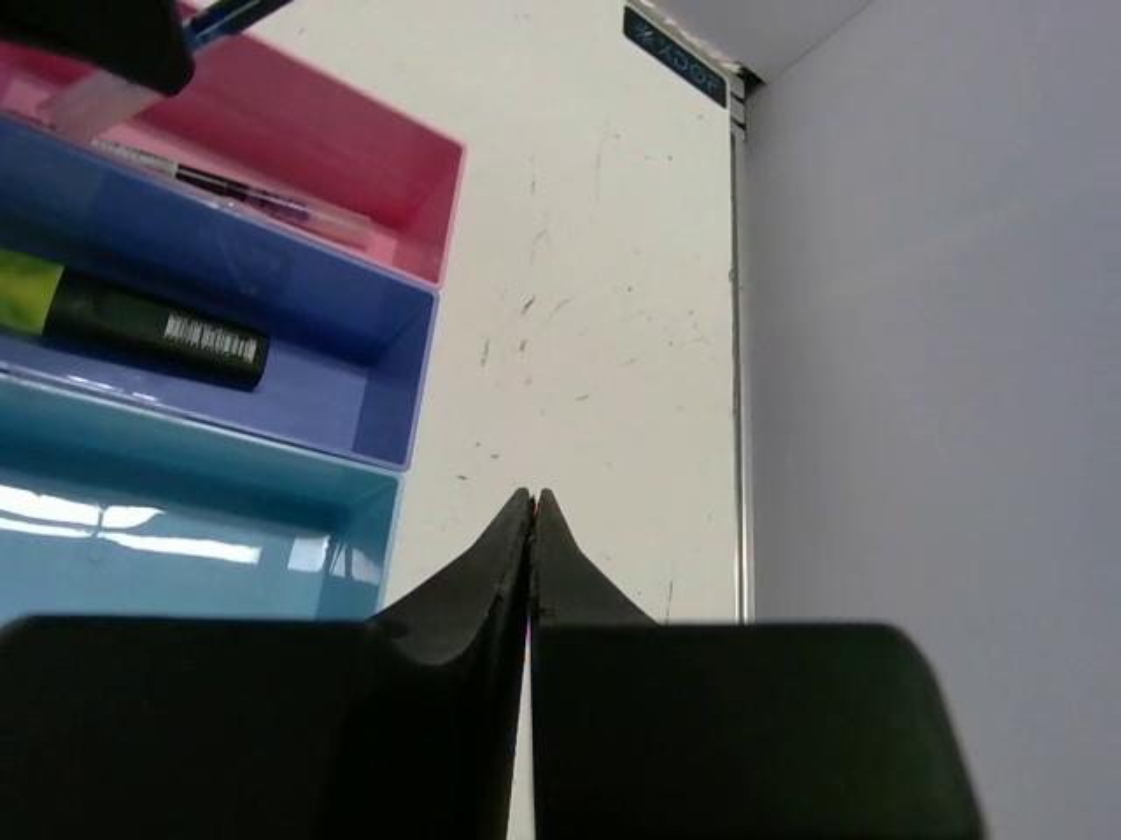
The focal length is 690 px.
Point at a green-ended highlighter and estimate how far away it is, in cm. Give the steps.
Pixel: (53, 301)
Edges: (120, 350), (137, 293)
Apparent span = √((137 − 120)² + (350 − 293)²) = 59 px
Real span ≈ 2.2 cm
Distance from the camera = focal length × real span / apparent span = 690 × 2.2 / 59 = 25.7 cm
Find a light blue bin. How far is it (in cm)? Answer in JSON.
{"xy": [137, 511], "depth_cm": 24.8}
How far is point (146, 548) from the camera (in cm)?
24.7
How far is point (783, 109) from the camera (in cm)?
59.1
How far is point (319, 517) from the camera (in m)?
0.282
